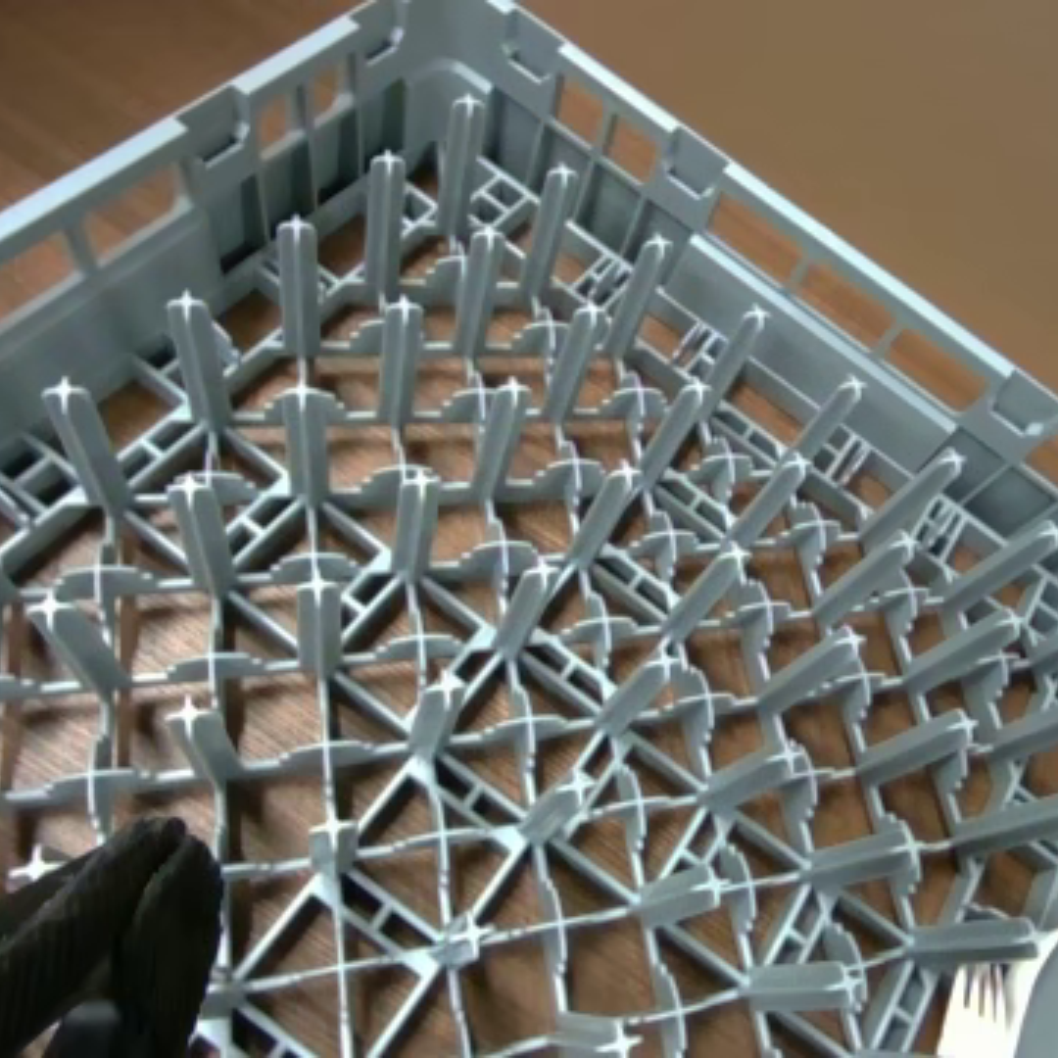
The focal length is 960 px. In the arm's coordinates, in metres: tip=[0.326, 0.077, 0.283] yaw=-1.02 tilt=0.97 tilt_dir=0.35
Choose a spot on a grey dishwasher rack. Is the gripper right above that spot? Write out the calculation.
Grey dishwasher rack: at (618, 592)
Where the gripper would land: (436, 984)
Offset right in the picture ≈ 0.060 m
Offset up in the picture ≈ 0.161 m
Picture right, in the arm's axes = (cos(yaw), sin(yaw)) = (cos(-1.02), sin(-1.02)) = (0.523, -0.852)
Picture up, in the arm's axes = (-sin(yaw), cos(yaw)) = (0.852, 0.523)
Move = offset right × picture right + offset up × picture up = 0.060 × (0.523, -0.852) + 0.161 × (0.852, 0.523) = (0.169, 0.033) m
Goal = tip + move = (0.326, 0.077) + (0.169, 0.033) = (0.495, 0.110) m
Distance to move = √(0.169² + 0.033²) = 0.172 m
Lined up (within 0.02 m)? 0.172 ≥ 0.02, so no
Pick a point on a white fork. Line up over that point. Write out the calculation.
White fork: at (994, 1009)
Where the gripper would land: (436, 984)
Offset right in the picture ≈ 0.220 m
Offset up in the picture ≈ -0.005 m
Picture right, in the arm's axes = (cos(yaw), sin(yaw)) = (cos(-1.02), sin(-1.02)) = (0.523, -0.852)
Picture up, in the arm's axes = (-sin(yaw), cos(yaw)) = (0.852, 0.523)
Move = offset right × picture right + offset up × picture up = 0.220 × (0.523, -0.852) + (-0.005) × (0.852, 0.523) = (0.111, -0.190) m
Goal = tip + move = (0.326, 0.077) + (0.111, -0.190) = (0.437, -0.113) m
Distance to move = √(0.111² + (-0.190)²) = 0.220 m
Lined up before the move (within 0.02 m)? 0.220 ≥ 0.02, so no
